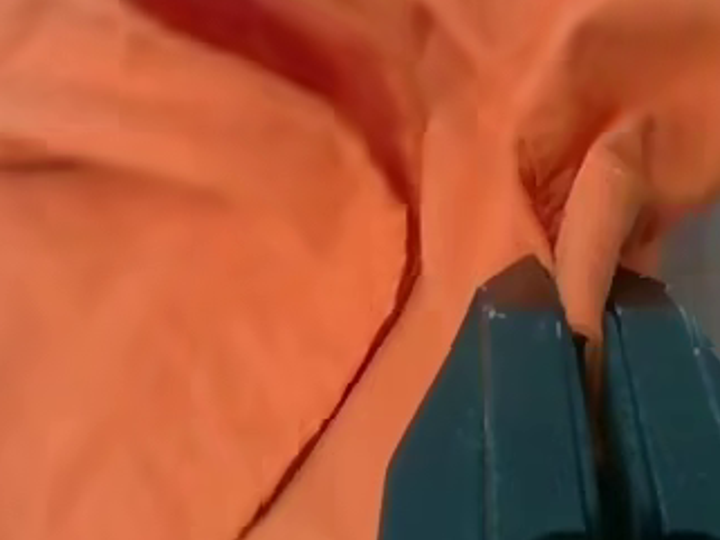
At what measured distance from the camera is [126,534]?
183mm

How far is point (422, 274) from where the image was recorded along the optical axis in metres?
0.16

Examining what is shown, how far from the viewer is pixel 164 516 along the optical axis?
18.0 centimetres

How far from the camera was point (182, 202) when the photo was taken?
20.2cm

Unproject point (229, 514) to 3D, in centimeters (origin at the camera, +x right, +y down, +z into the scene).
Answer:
(-2.4, 4.6, 17.2)

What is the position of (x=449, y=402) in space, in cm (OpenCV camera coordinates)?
(0.7, 1.0, 6.9)

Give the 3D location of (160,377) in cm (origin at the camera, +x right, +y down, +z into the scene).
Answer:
(-4.1, 2.2, 19.2)

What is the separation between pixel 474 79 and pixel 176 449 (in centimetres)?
9.4

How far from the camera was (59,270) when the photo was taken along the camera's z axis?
0.720ft

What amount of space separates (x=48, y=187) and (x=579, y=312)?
7.30 inches

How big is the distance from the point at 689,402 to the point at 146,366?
0.15m

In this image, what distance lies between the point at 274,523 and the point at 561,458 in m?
0.11

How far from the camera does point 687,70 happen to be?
0.10 meters

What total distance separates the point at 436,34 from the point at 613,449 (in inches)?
4.82

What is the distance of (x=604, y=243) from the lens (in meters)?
0.08

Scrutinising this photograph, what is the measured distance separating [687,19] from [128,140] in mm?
143

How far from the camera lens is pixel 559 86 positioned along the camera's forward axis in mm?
102

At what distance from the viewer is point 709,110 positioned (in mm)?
101
